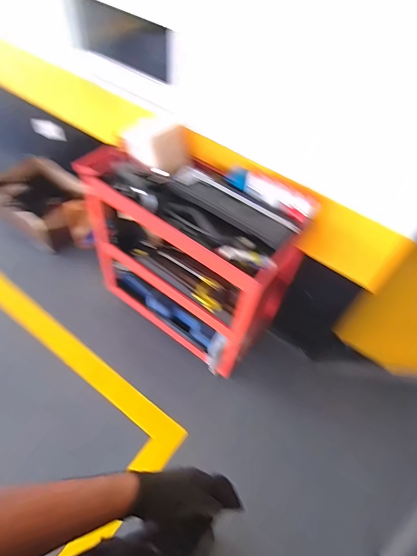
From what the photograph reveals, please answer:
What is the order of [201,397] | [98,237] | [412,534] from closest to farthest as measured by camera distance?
1. [412,534]
2. [98,237]
3. [201,397]

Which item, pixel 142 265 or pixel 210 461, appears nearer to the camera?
pixel 142 265

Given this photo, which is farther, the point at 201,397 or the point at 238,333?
the point at 201,397

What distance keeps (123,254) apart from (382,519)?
4.579ft

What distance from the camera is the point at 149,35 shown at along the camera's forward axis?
1.745 m

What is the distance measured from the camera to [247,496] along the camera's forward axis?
159.9 cm

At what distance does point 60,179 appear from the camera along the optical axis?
2.385 metres

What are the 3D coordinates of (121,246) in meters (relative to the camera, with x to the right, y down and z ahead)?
(-0.350, -0.125, 1.394)

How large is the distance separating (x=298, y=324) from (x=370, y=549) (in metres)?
0.848

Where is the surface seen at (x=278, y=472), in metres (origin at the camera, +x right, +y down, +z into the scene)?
(0.314, 0.882, 1.563)

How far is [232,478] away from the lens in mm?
1655

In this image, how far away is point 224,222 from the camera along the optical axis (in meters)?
1.131

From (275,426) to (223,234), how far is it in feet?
3.362

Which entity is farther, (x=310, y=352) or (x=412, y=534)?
(x=310, y=352)

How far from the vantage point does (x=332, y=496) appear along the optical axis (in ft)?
4.597

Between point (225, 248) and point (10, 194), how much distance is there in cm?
163.2

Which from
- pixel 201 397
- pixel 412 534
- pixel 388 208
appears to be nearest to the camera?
pixel 412 534

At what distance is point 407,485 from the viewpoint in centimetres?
122.1

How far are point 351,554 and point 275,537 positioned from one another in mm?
312

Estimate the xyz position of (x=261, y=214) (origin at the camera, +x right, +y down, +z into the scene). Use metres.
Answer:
(0.166, -0.200, 1.093)

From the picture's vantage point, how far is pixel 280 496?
151.9 cm

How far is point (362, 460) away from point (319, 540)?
13.96 inches

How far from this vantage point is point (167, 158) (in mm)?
1232
